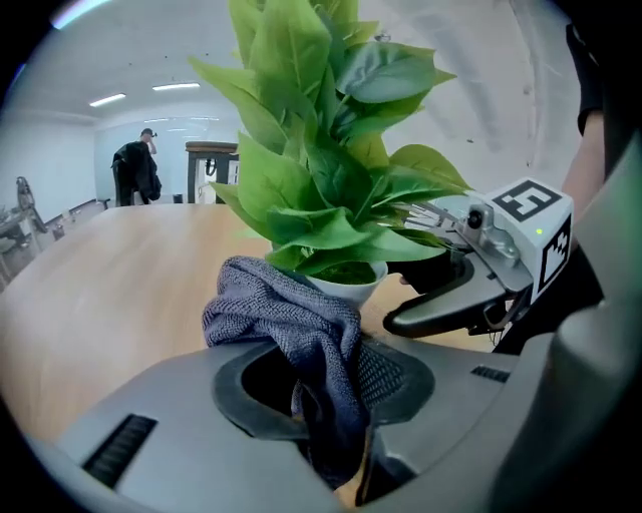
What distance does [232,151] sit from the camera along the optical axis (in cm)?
54.4

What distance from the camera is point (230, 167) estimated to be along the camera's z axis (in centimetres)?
62.4

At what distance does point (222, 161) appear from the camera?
0.56 m

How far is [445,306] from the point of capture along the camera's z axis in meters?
0.08

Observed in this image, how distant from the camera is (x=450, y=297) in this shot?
0.09 m
